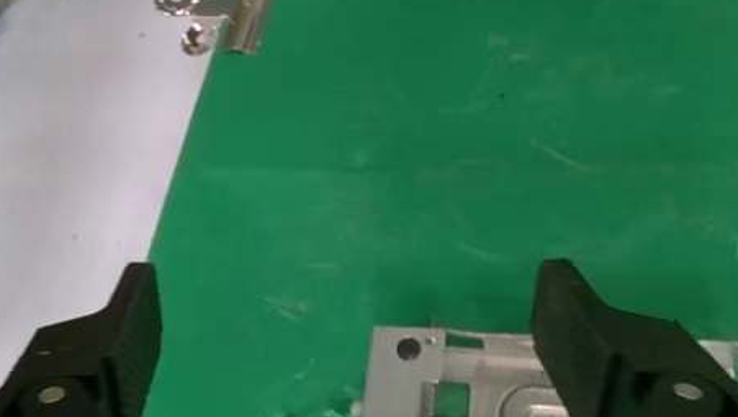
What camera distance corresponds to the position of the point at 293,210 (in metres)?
0.300

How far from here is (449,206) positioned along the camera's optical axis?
0.286 m

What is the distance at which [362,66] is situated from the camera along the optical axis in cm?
33.4

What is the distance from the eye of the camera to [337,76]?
33.3 centimetres

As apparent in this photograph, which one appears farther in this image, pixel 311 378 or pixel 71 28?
pixel 71 28

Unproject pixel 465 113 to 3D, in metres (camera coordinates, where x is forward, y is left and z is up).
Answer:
(0.308, -0.039, 0.040)

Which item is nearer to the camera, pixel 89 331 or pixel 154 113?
pixel 89 331

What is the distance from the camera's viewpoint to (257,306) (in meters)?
0.280

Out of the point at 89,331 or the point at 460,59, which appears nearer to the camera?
the point at 89,331

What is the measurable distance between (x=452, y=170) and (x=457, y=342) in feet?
0.253

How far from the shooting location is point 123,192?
0.494m

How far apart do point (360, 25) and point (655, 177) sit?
0.152 m

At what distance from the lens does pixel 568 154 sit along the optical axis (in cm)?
28.8

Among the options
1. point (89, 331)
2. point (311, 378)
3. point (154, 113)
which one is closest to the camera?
point (89, 331)

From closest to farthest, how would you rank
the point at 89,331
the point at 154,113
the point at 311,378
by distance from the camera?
the point at 89,331 < the point at 311,378 < the point at 154,113

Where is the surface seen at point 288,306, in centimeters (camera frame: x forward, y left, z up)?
(27.8, 3.2, -3.9)

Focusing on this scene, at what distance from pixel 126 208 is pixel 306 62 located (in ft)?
0.700

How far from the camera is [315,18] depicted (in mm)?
356

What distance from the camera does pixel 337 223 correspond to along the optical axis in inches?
11.52

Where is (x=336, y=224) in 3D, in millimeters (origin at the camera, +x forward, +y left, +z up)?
(292, 14, -7)

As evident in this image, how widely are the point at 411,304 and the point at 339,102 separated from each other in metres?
0.105

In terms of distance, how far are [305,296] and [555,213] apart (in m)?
0.100
